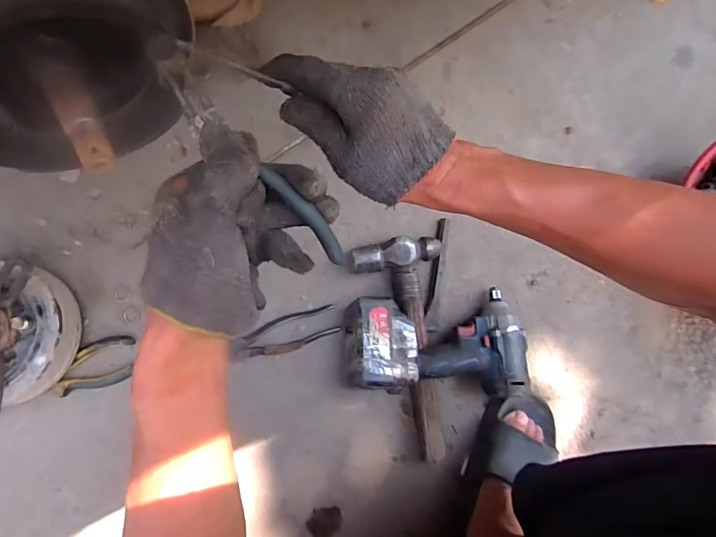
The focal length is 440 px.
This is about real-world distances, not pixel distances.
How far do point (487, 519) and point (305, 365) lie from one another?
0.313m

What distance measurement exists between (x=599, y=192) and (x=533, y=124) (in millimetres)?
443

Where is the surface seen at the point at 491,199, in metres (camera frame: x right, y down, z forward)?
(0.095, -0.050, 0.324)

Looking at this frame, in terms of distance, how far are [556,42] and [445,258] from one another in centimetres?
38.5

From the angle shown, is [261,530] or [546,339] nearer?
[261,530]

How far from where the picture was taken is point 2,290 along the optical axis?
48.1 centimetres

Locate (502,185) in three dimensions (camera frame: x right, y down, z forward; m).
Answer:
(0.103, -0.059, 0.324)

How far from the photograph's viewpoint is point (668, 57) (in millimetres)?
760

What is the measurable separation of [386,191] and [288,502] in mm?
468

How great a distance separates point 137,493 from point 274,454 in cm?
31.4

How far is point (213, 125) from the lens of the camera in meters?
0.274

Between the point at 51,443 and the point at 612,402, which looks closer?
the point at 51,443

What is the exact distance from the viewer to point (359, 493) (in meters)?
0.616

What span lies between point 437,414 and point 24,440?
0.537 m

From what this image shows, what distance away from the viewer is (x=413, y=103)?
324 millimetres

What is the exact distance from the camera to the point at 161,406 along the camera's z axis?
0.935 feet

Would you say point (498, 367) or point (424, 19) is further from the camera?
point (424, 19)

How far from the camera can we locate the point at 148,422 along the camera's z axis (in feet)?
0.933

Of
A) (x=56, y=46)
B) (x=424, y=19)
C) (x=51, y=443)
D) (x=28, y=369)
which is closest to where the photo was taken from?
(x=56, y=46)

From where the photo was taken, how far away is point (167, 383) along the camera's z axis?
28.2cm

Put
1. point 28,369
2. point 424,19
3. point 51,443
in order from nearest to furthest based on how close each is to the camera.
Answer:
point 28,369, point 51,443, point 424,19

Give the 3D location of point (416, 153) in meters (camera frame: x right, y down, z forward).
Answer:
(0.042, -0.084, 0.323)

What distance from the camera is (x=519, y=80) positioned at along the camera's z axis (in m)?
0.668
